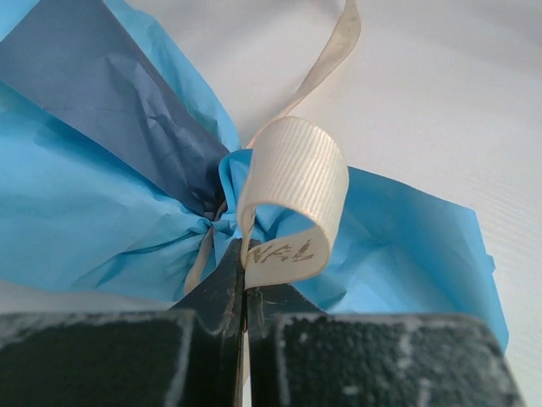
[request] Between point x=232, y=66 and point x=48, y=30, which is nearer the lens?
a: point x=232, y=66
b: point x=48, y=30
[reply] b
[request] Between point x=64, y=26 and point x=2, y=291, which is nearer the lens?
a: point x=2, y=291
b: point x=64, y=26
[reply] b
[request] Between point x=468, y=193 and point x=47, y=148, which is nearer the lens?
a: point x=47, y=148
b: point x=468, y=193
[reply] a
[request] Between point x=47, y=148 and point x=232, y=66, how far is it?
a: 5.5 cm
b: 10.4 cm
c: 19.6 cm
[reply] c
